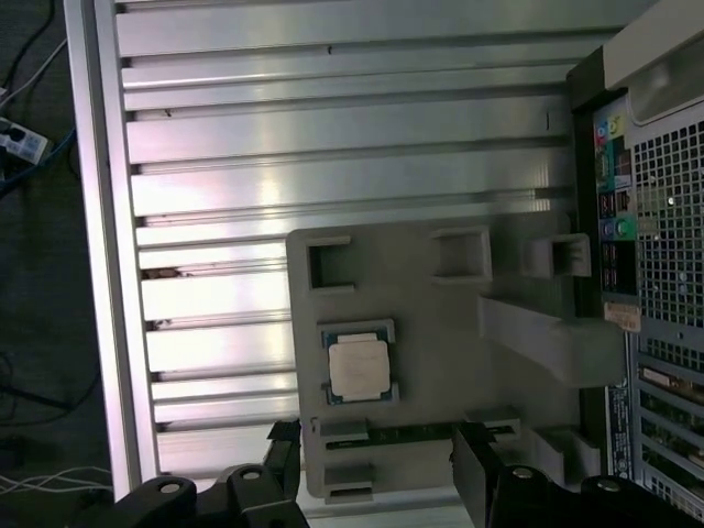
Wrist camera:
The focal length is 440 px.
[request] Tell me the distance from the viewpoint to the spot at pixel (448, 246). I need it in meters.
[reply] ~0.326 m
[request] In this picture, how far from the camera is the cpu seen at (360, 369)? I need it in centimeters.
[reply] ~31.4 cm
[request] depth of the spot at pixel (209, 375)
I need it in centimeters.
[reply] ~33.4 cm
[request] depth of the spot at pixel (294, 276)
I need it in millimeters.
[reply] ~326 mm
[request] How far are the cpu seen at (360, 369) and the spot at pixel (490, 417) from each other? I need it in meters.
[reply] ~0.103 m
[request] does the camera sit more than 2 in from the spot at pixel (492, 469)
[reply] yep
